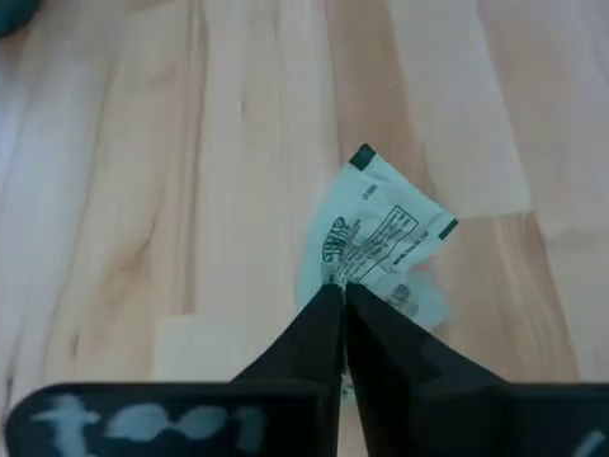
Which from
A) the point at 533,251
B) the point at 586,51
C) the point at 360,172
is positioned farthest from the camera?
the point at 586,51

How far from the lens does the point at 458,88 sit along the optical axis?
7.93 inches

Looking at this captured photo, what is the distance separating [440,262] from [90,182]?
0.202 m

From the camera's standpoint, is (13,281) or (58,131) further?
(58,131)

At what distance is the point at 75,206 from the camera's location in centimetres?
24.0

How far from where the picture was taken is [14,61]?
311 mm

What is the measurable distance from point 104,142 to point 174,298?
118mm

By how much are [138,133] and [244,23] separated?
96 millimetres

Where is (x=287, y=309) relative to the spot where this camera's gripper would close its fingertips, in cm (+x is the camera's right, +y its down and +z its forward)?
(-1.9, 1.6, 7.4)

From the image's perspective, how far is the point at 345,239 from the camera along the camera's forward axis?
11.8cm

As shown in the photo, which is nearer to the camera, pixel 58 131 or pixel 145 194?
pixel 145 194

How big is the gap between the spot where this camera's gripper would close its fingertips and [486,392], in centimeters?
7.1

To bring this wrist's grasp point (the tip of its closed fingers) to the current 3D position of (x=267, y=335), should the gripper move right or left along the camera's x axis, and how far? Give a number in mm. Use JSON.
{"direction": "left", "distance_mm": 28}

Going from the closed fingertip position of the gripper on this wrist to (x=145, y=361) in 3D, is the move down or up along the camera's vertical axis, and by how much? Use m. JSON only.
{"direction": "down", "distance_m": 0.042}

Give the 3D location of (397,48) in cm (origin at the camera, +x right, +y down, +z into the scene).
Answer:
(5.0, -9.7, 22.0)

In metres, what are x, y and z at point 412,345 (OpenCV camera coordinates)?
(0.019, 0.020, 0.070)

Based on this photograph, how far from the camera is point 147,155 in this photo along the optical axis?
0.239 meters

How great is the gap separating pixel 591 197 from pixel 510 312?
0.060 metres

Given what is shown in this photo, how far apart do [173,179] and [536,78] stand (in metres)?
0.191

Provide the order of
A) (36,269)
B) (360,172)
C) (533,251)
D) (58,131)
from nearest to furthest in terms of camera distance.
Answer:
(360,172) → (533,251) → (36,269) → (58,131)

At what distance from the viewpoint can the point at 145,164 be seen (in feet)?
0.779

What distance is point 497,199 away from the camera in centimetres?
17.6

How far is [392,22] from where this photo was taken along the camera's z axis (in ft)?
0.748

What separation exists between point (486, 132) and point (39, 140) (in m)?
0.271

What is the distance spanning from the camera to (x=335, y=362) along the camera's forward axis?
6.6 centimetres

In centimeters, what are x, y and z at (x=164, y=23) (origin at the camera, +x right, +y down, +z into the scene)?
(-9.6, -14.0, 28.1)

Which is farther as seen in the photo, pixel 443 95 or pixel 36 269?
pixel 36 269
